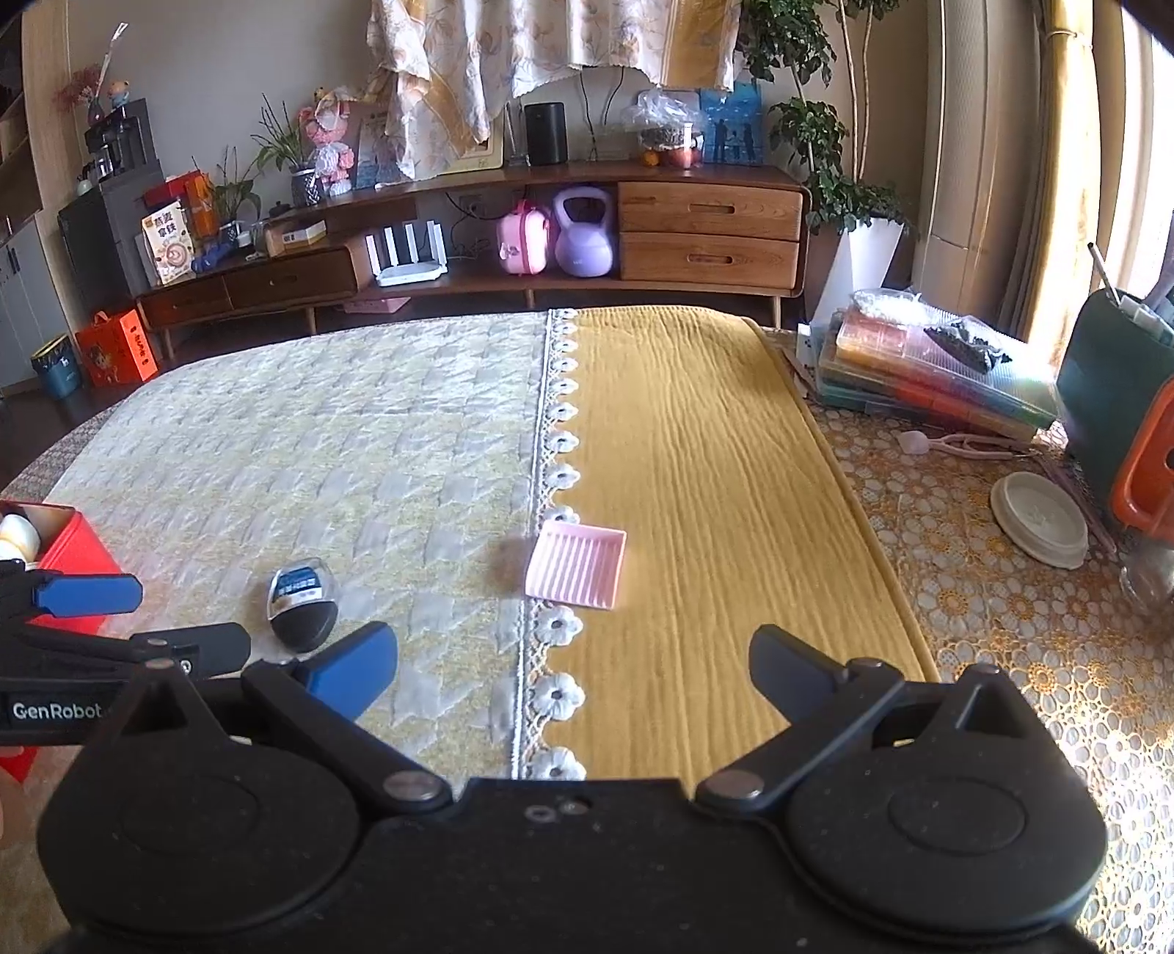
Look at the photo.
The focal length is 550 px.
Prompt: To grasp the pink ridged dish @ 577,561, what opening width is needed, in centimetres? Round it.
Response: approximately 4cm

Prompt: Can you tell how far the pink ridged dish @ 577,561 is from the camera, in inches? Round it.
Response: approximately 10in

